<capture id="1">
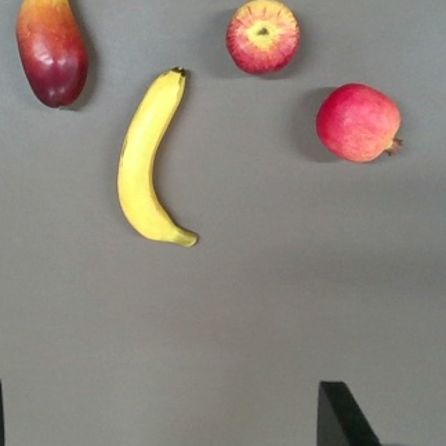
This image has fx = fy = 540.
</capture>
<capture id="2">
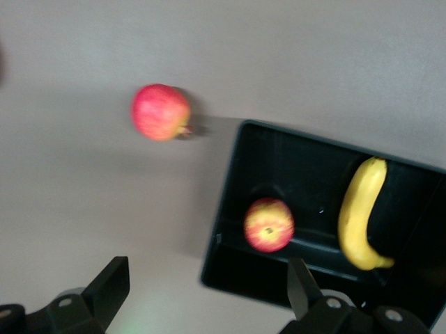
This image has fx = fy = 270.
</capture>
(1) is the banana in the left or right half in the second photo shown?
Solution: right
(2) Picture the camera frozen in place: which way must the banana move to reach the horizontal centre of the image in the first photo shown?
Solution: right
